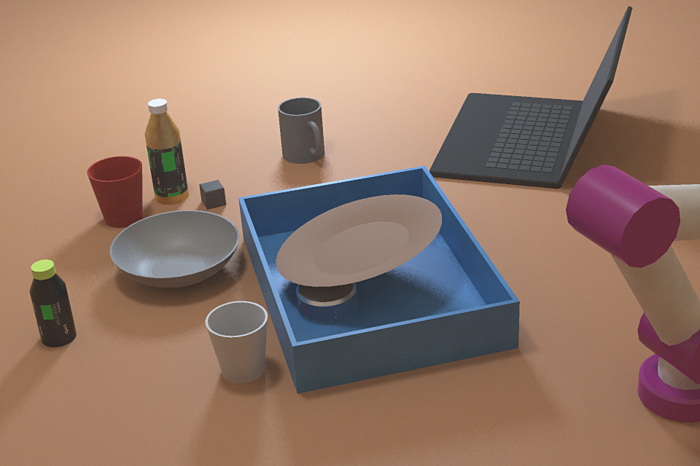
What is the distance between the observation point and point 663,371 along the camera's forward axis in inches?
53.66

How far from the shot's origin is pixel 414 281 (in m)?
1.642

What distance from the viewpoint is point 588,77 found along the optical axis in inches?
87.92

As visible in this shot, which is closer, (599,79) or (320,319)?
(320,319)

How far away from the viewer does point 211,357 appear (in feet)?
4.980

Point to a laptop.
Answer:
(524, 132)

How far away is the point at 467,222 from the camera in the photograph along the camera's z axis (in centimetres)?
178.2

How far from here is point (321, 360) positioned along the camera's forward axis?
1.425 m

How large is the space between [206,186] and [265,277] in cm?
34.6

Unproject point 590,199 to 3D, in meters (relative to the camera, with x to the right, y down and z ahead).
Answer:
(0.251, -0.035, 1.182)

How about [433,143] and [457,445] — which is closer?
[457,445]

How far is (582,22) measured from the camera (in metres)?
2.486

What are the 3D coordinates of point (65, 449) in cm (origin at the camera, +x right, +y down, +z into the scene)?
(-34.5, 26.3, 137.4)

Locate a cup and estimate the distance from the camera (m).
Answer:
(118, 189), 1.781 m

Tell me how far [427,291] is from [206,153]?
1.982ft

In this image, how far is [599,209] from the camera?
1.169 m

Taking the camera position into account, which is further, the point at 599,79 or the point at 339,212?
the point at 599,79

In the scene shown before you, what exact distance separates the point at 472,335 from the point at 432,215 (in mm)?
228

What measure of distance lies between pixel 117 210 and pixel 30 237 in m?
0.149
